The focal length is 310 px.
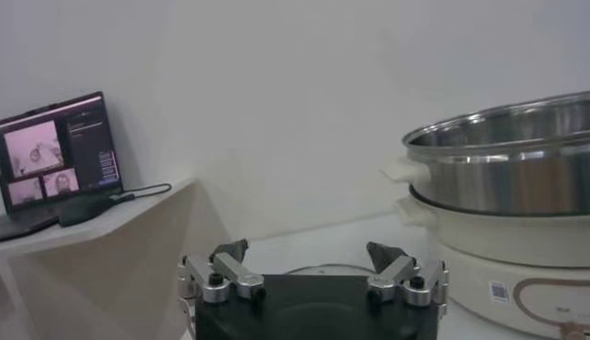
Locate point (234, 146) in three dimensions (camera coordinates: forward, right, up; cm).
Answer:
(75.2, -15.0, 5.8)

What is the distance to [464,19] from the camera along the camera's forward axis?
64.3 cm

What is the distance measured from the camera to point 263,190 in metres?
0.767

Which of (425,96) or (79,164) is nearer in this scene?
(425,96)

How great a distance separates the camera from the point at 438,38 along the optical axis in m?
0.656

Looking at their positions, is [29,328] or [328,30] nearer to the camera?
[328,30]

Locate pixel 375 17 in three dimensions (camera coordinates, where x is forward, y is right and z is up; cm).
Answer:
(66.1, 17.5, 33.2)

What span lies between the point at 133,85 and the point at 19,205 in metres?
0.445

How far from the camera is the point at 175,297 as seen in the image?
2.824 ft

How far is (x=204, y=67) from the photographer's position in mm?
722

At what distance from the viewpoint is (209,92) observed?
732 millimetres

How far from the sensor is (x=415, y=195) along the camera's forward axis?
0.419 meters

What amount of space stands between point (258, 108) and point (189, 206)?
1.033 ft

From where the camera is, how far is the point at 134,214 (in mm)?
532

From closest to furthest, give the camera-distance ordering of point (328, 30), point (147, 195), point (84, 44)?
point (147, 195) < point (328, 30) < point (84, 44)

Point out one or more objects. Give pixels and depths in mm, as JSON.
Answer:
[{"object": "steamer", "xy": [508, 175], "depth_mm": 294}]

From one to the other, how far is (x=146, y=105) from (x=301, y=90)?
387 mm

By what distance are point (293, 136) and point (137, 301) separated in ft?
2.173
